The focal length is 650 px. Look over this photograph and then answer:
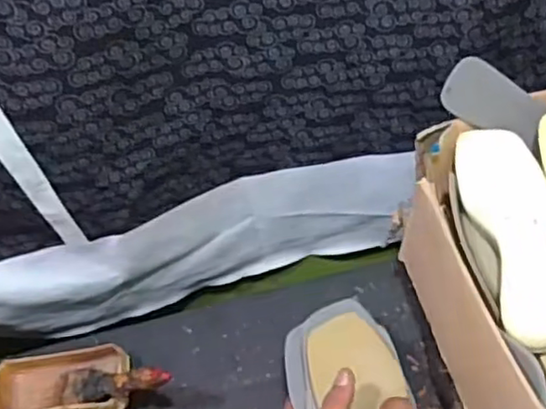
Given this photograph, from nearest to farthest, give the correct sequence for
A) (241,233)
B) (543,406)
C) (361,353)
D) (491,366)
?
(543,406) → (491,366) → (361,353) → (241,233)

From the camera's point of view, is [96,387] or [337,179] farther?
[337,179]

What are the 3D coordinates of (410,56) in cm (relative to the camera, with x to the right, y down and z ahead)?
(16.3, -17.5, 75.8)

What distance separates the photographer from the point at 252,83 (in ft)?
2.534

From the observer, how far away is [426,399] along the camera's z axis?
0.669 metres

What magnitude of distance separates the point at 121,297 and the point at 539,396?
0.694m

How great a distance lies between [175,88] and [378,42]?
0.780 feet

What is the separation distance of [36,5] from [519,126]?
1.562 ft

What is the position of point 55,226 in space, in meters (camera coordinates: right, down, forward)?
(-0.271, 0.028, 0.847)

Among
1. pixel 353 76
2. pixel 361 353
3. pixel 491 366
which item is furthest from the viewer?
pixel 353 76

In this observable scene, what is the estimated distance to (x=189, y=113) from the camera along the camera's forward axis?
2.572ft

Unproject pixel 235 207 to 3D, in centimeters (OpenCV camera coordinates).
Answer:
(-5.2, 0.4, 93.8)

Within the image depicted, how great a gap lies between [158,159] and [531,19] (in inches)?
18.88

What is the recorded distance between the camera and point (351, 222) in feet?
3.383

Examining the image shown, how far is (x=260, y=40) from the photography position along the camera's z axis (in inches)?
28.54

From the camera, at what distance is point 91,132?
29.04 inches

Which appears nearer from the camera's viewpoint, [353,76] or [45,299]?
[353,76]

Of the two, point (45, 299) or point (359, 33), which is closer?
point (359, 33)

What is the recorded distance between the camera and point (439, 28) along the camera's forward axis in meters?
0.731

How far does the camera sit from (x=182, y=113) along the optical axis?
2.556 feet

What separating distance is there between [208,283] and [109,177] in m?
0.335

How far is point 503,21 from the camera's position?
740 mm

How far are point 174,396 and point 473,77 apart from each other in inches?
17.48
